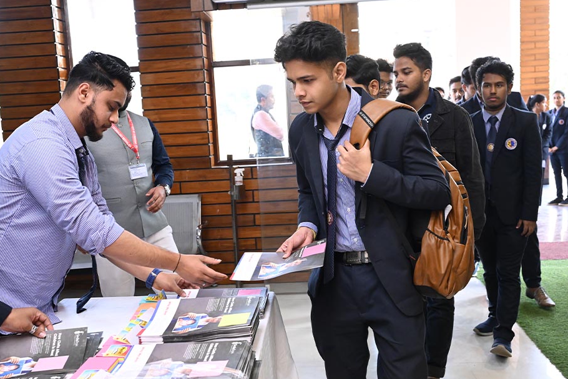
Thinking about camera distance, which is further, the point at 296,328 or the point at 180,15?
the point at 180,15

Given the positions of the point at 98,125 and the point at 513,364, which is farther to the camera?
the point at 513,364

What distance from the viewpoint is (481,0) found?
10375 mm

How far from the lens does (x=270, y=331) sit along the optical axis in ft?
5.85

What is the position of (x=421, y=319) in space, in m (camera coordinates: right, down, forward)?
(0.45, 0.42, 1.71)

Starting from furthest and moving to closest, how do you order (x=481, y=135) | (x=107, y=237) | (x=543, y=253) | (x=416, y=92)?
(x=543, y=253)
(x=481, y=135)
(x=416, y=92)
(x=107, y=237)

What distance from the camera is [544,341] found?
3315 millimetres

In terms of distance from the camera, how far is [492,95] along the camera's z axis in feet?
10.6

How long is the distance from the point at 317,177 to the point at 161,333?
0.69 metres

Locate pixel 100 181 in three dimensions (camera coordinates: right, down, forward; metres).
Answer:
(-1.06, -0.05, 3.06)

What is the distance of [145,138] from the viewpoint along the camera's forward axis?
10.7ft

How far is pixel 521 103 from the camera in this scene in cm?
443

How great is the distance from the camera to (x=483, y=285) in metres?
4.64

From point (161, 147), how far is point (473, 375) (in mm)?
2321

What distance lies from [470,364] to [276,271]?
199cm

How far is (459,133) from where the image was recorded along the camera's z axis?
8.73 feet

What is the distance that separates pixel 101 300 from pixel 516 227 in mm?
2348

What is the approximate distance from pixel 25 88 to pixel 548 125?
8020 millimetres

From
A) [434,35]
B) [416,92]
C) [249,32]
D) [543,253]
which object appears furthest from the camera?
[434,35]

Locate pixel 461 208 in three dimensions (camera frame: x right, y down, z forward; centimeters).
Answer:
(57, 6, 168)

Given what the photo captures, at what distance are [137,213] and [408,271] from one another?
76.2 inches

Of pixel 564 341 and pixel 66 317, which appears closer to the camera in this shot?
pixel 66 317

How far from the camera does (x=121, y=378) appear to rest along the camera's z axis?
4.09ft
